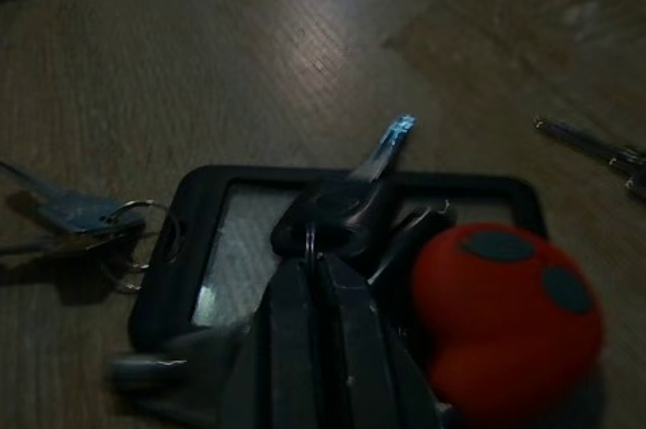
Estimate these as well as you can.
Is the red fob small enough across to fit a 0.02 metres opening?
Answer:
No
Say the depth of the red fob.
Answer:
About 0.109 metres from the camera.
